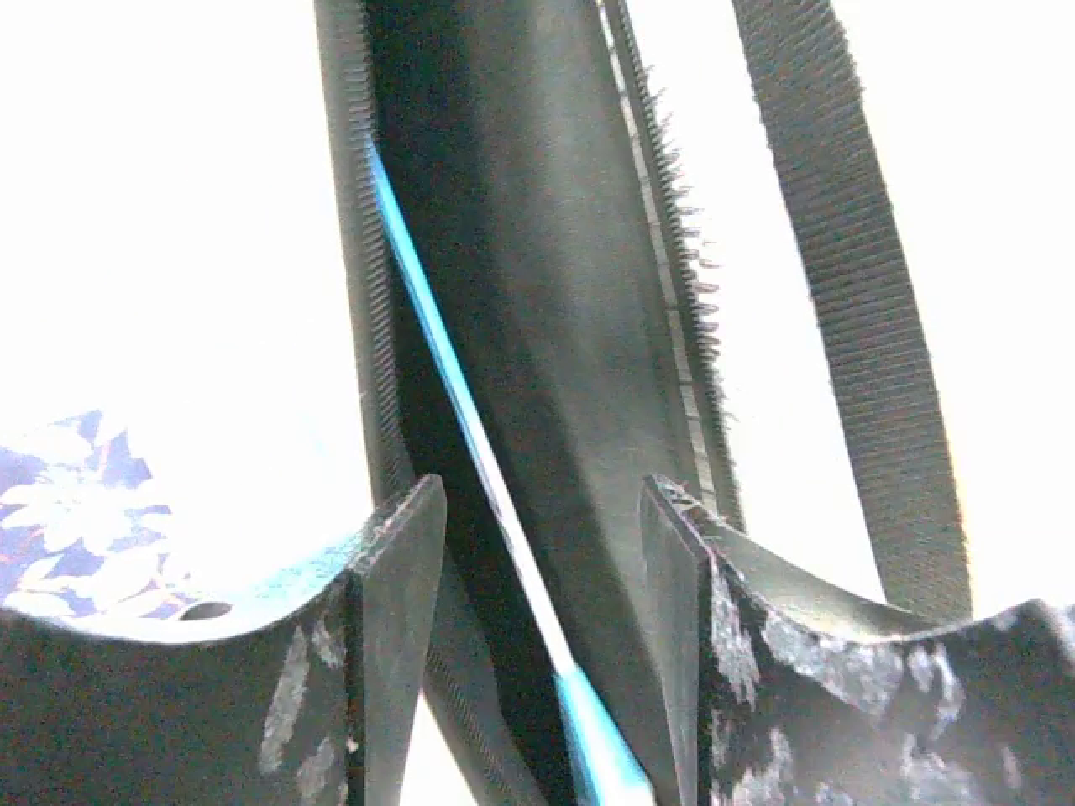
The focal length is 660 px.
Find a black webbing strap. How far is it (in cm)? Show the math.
Location: (808, 91)
Opposite edges: (818, 317), (912, 292)
Size in the image = sqrt((912 - 818)^2 + (317 - 292)^2) = 97 px
Physical size: about 1.8 cm
Distance from the camera = focal length * physical size / size in the image = 660 * 1.8 / 97 = 12.2 cm
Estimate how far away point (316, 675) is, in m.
0.071
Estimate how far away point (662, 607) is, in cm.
12.3
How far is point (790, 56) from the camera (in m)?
0.124
